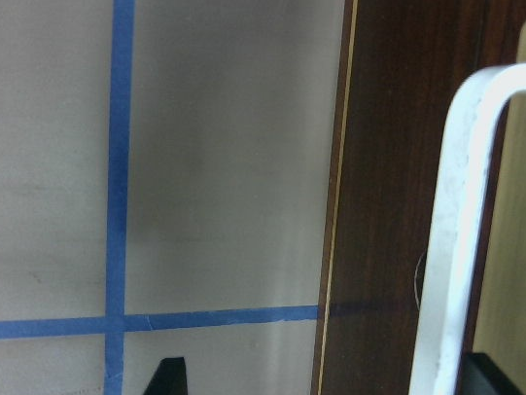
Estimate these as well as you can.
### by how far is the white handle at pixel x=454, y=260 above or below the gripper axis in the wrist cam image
Should be 0.045 metres up.

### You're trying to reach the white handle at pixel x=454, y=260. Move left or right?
right

